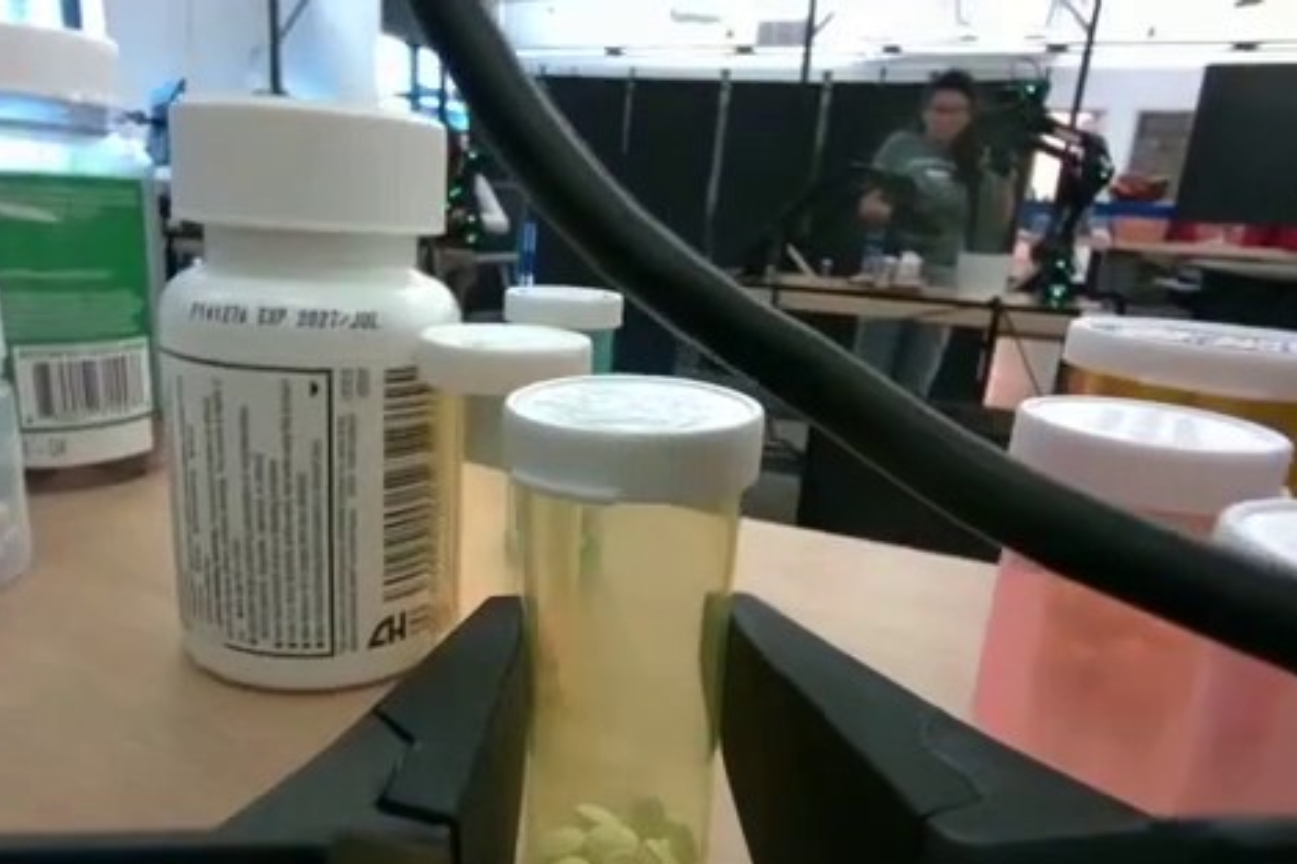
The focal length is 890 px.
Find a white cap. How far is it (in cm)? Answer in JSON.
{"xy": [288, 164], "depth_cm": 12.5}
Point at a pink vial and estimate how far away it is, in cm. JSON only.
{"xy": [1091, 663], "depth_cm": 10.6}
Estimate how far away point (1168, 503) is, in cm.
8.9
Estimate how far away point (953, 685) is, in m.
0.166
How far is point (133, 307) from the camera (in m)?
0.240
